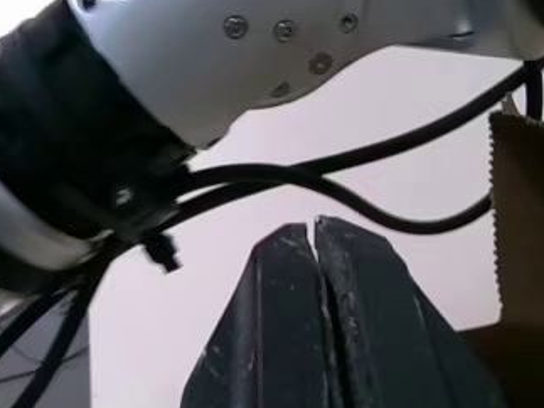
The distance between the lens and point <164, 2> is 15 cm.
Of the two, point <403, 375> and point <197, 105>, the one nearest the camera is point <403, 375>.
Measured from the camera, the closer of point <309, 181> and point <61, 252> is point <61, 252>.
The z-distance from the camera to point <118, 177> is 17 cm.
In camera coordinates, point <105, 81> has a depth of 16 cm.
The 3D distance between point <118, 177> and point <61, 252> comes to 3 cm.
